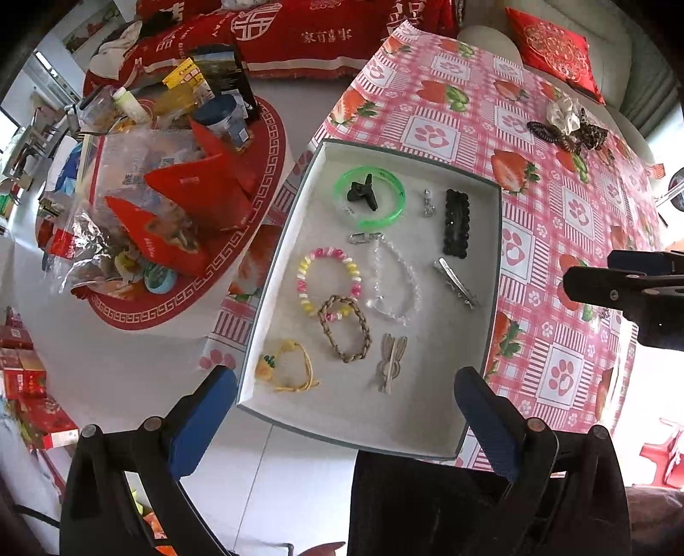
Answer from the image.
The small silver charm @ (428,204) — depth? Round it. Write numbers in words.
twenty-seven centimetres
Depth to the black beaded snap clip @ (456,223), please. Round it. Write numbers in words.
twenty-seven centimetres
depth of the small beige bunny-ear clip @ (391,362)
Round it. Write numbers in words.
twenty-four centimetres
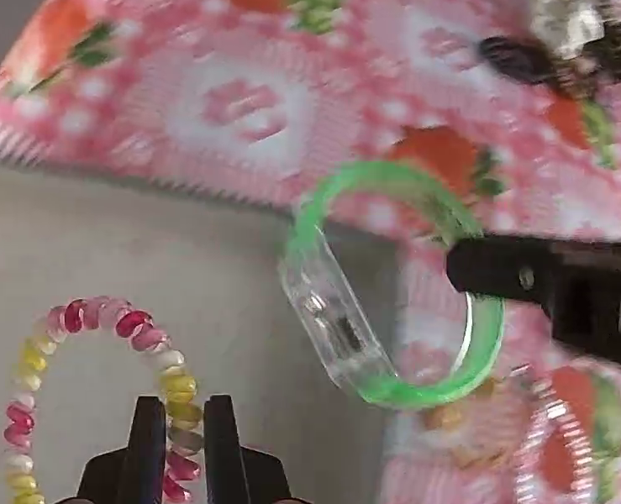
The spot at (227,288) — depth? Round it. Write numbers in words.
twenty-four centimetres
Depth to the strawberry tablecloth @ (264,39), please. Round it. Write numbers in words.
thirty-two centimetres
depth of the spot at (268,171)
Round it. Write numbers in words.
twenty-eight centimetres
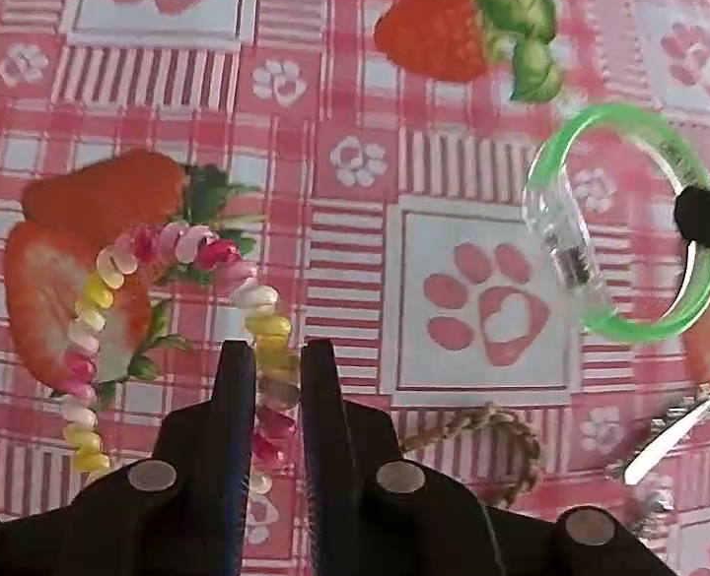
The spot at (488,215) — depth? Round it. Write numbers in words.
twenty-two centimetres
Depth to the spot at (559,397), please. Round it. Write numbers in words.
twenty-two centimetres
depth of the spot at (411,445)
Round it. Write numbers in words.
twenty centimetres
